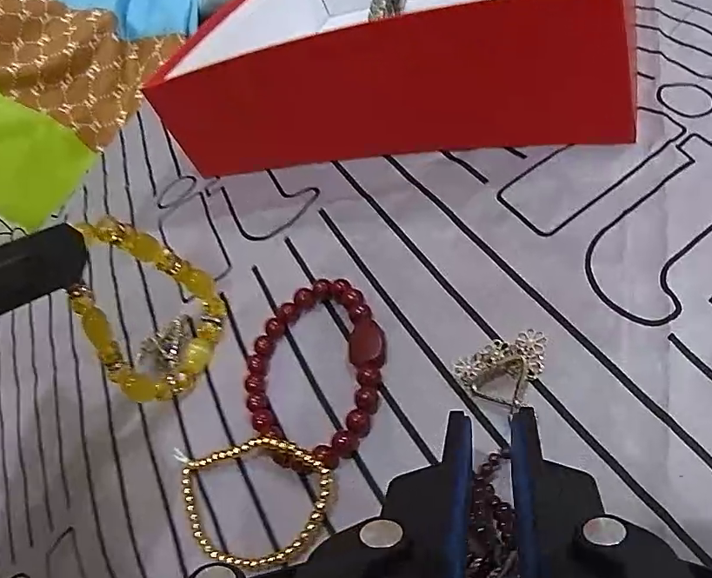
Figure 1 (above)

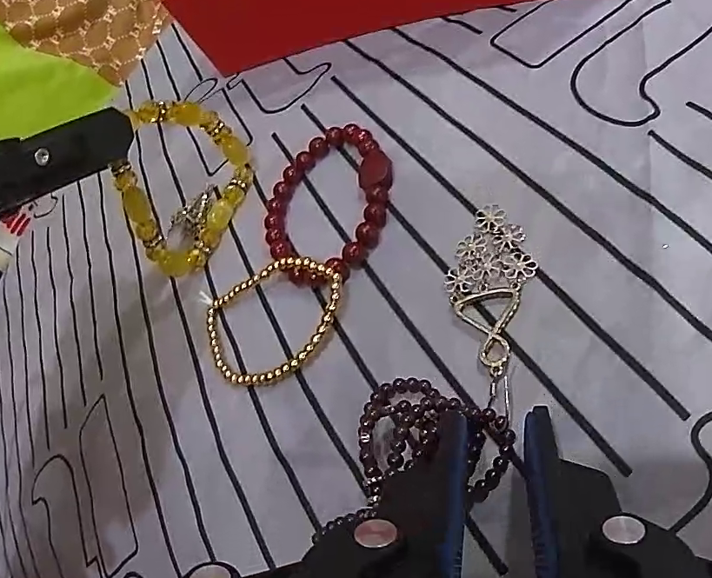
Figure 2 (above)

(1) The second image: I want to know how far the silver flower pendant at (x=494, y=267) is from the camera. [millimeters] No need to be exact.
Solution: 148 millimeters
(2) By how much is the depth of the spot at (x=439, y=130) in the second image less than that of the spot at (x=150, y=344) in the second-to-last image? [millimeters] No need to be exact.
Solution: 44 millimeters
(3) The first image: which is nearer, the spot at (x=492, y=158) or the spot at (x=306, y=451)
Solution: the spot at (x=306, y=451)
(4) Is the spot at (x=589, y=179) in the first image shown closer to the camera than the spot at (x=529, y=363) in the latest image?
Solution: no
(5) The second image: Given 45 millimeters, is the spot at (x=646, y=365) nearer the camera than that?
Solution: no
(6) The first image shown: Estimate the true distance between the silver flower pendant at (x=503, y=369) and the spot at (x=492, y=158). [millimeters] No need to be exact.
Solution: 93 millimeters
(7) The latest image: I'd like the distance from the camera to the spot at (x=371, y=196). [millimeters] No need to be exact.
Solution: 182 millimeters
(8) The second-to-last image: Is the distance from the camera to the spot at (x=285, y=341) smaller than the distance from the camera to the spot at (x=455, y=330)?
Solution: no
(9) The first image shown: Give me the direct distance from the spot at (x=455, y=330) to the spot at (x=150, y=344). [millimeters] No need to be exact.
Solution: 140 millimeters
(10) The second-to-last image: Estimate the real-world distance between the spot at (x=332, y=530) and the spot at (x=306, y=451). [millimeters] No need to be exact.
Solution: 25 millimeters
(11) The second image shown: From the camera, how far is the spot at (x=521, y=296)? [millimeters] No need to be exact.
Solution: 140 millimeters
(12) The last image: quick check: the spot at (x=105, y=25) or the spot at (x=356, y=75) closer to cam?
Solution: the spot at (x=356, y=75)
